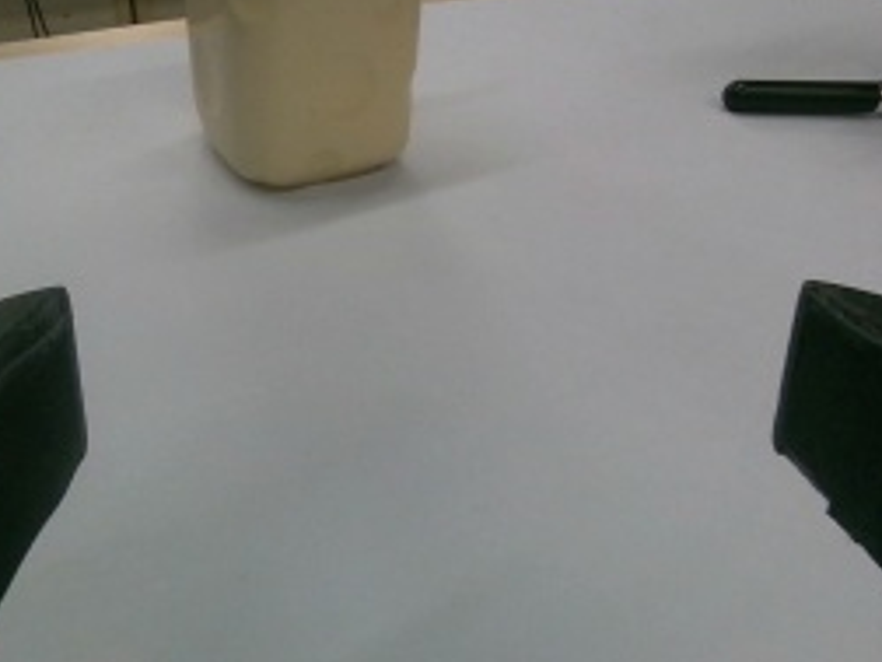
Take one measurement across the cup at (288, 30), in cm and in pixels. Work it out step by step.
Real span ≈ 9.4 cm
Edge pixels: (189, 34), (416, 25)
Span in pixels = √((416 - 189)² + (34 - 25)²) = 227 px
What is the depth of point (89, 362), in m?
0.236
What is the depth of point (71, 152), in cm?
34.7
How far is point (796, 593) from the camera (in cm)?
17.9
